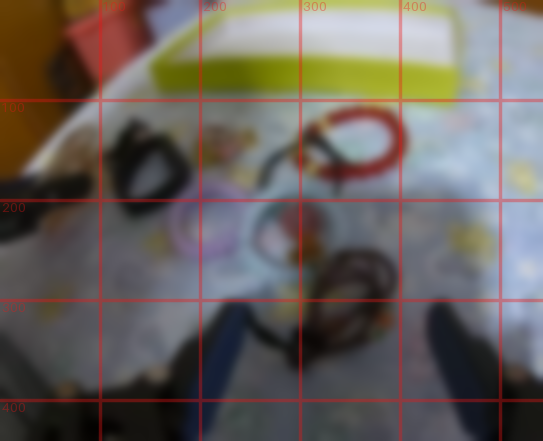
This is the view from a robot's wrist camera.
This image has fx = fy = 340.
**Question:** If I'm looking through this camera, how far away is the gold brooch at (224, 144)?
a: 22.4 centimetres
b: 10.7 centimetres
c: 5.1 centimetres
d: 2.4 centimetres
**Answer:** a

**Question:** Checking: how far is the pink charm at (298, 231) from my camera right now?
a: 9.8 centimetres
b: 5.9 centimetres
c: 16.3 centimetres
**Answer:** c

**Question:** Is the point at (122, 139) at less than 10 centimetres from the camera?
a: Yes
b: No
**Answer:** b

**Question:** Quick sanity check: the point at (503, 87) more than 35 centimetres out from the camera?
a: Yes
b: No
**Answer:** b

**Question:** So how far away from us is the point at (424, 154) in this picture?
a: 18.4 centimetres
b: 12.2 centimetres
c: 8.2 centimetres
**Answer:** a

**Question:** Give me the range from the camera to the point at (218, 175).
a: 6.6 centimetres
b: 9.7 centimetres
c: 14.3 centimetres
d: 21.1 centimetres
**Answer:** d

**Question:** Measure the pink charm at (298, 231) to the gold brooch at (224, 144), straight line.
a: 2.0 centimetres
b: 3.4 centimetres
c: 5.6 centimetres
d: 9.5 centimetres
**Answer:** d

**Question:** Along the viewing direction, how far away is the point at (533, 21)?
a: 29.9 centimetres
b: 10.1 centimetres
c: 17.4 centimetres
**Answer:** a

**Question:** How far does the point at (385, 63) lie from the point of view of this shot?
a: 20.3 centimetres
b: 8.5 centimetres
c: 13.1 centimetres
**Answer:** a

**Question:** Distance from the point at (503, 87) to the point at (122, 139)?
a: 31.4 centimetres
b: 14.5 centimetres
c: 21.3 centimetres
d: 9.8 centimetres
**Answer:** a

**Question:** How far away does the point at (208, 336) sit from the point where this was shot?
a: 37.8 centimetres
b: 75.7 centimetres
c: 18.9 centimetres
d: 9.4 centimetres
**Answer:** d

